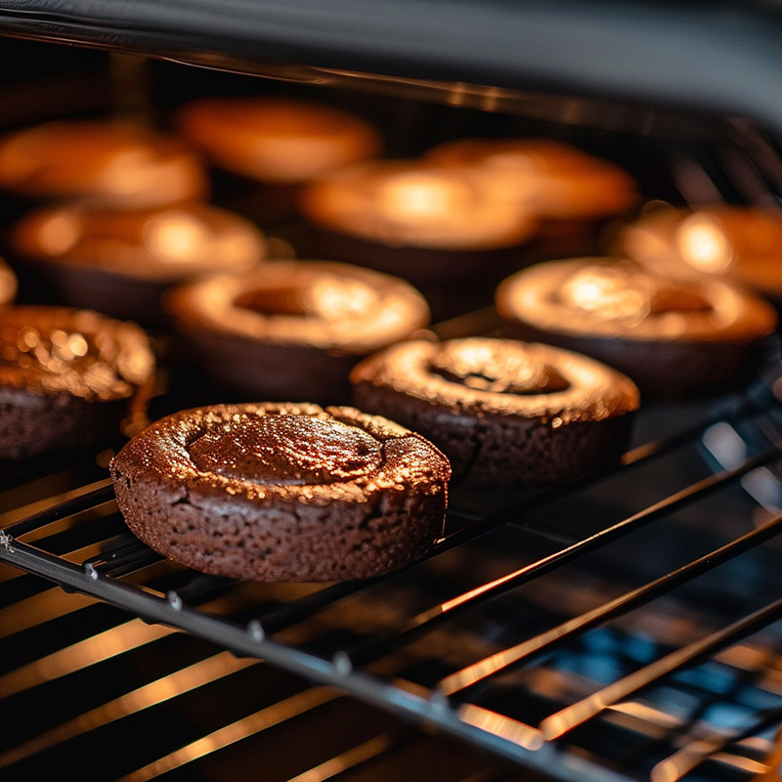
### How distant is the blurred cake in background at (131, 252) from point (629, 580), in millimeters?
173 mm

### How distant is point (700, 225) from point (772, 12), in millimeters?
264 mm

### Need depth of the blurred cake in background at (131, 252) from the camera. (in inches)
17.2 in

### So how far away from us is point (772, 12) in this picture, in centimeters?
21.8 cm

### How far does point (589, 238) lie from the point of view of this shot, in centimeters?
52.4 cm

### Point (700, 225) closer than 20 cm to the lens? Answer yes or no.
no

